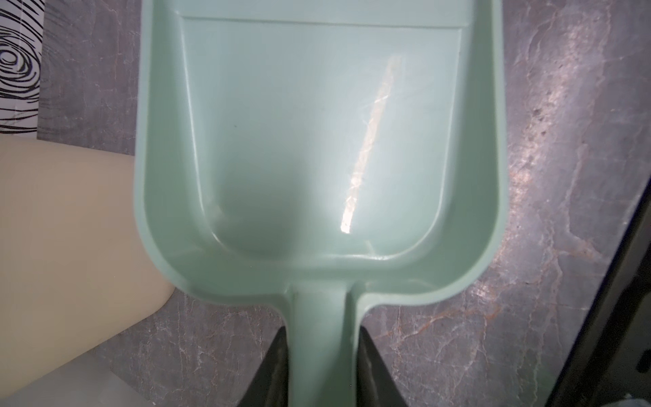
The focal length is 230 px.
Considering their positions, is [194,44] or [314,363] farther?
[194,44]

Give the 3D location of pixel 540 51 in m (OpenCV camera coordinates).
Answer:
(0.154, -0.103, 0.160)

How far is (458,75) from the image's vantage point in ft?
0.352

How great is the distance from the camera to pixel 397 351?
20.6 centimetres

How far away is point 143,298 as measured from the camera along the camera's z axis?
9.21 inches

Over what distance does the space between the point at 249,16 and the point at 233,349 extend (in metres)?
0.296

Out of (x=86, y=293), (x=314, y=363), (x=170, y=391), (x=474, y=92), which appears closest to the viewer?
(x=314, y=363)

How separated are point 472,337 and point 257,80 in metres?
0.234

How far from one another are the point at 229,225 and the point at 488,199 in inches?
4.57

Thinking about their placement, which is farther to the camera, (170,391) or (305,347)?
(170,391)

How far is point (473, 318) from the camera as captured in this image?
18.5 centimetres

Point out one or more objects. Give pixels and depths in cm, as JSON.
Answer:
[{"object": "mint-green dustpan", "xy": [317, 141], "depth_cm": 11.2}]

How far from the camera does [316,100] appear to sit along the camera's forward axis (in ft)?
0.362

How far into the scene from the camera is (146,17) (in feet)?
0.295

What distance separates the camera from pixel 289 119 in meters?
0.111

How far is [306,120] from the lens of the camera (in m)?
0.111

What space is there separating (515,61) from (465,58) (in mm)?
101

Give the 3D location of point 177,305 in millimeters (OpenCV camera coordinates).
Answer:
(-187, 118, 290)
